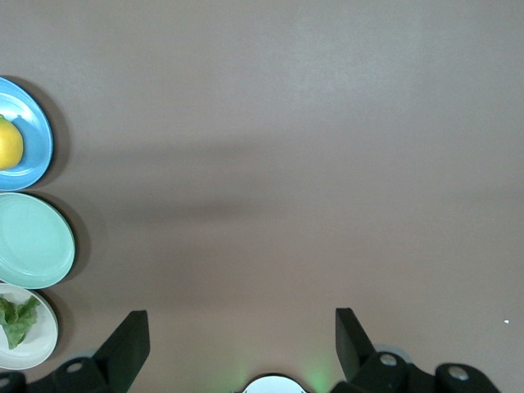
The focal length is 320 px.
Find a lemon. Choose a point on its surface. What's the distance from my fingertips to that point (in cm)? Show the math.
Where the fingertips would meet: at (243, 313), depth ≈ 16.4 cm
Lemon: at (9, 144), depth ≈ 51.1 cm
Ahead = object depth - fingertip depth = 51.1 - 16.4 = 34.7 cm
Right of the fingertips ≈ -40.4 cm
Down from the fingertips ≈ -14.7 cm
Total distance = √(ahead² + right² + down²) = √(34.7² + (-40.4)² + (-14.7)²) = 55.2 cm
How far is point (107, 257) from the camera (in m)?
0.62
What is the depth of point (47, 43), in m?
0.51
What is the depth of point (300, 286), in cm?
62.6
